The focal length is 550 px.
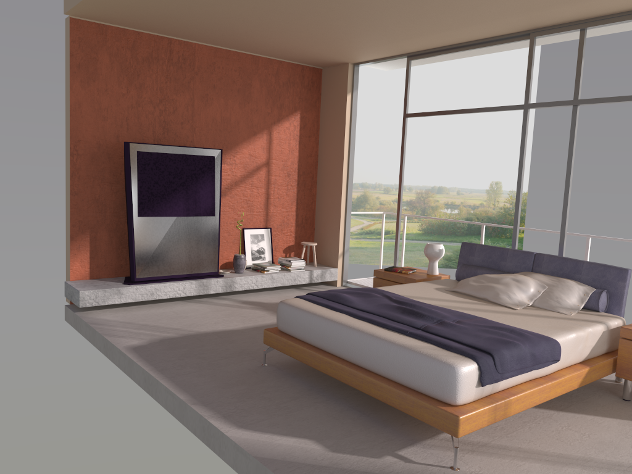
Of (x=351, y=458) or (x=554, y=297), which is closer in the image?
(x=351, y=458)

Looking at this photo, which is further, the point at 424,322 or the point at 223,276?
the point at 223,276

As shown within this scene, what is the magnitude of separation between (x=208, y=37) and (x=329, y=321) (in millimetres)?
4181

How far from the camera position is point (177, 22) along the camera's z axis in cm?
593

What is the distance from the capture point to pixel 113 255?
6.45 metres

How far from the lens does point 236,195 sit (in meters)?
7.38

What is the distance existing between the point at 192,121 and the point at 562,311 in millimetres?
4761

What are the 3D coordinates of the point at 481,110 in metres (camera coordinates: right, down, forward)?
(1.85, -1.41, 6.10)

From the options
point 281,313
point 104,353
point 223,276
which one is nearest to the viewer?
point 281,313

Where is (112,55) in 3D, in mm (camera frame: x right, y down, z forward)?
(-2296, -2045, 6179)

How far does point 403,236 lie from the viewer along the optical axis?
8.04 meters

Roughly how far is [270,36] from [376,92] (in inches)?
730

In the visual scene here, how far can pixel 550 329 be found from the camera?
392 cm

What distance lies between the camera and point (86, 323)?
5519 millimetres

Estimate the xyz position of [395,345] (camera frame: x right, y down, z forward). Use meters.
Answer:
(0.50, 0.68, 3.44)

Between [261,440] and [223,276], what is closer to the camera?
[261,440]

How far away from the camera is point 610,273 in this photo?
463 cm

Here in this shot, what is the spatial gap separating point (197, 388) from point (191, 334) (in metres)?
1.37

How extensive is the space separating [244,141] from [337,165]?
138 cm

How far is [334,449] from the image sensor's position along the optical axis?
3194 millimetres

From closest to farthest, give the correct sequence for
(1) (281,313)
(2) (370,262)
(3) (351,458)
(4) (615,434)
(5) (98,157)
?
(3) (351,458)
(4) (615,434)
(1) (281,313)
(5) (98,157)
(2) (370,262)

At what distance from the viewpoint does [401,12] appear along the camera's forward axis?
5198mm

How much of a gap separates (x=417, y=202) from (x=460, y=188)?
2.02 m
